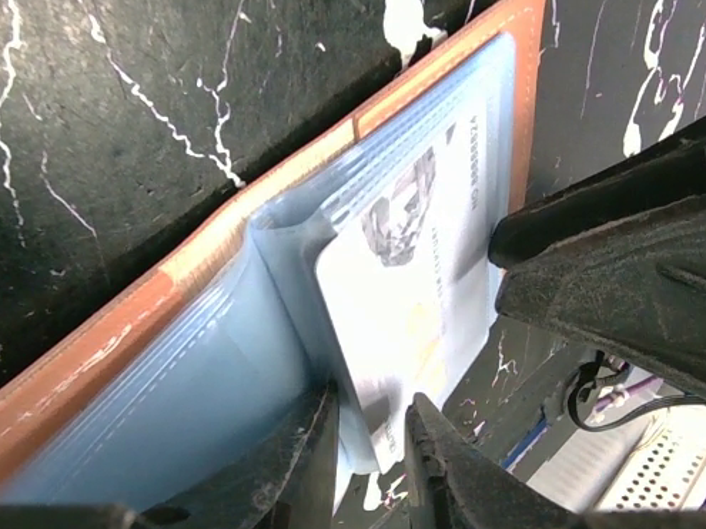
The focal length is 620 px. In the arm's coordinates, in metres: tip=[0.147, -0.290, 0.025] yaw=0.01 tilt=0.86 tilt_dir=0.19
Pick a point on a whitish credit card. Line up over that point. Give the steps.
Whitish credit card: pixel (411, 284)
Going straight down, the gripper lands at: (367, 399)
Gap right in the picture ≈ 0.014 m
Gap up in the picture ≈ 0.028 m
Picture right, in the arm's axes = (cos(yaw), sin(yaw)) = (cos(0.01), sin(0.01)) = (1.000, 0.010)
Picture up, in the arm's axes = (-sin(yaw), cos(yaw)) = (-0.010, 1.000)
Move = gap right · picture right + gap up · picture up = 0.014 · (1.000, 0.010) + 0.028 · (-0.010, 1.000) = (0.014, 0.028) m
Goal = tip + move = (0.147, -0.290) + (0.014, 0.028) = (0.161, -0.262) m
Distance to move = √(0.014² + 0.028²) = 0.031 m
Already lined up (within 0.02 m)? 0.031 ≥ 0.02, so no
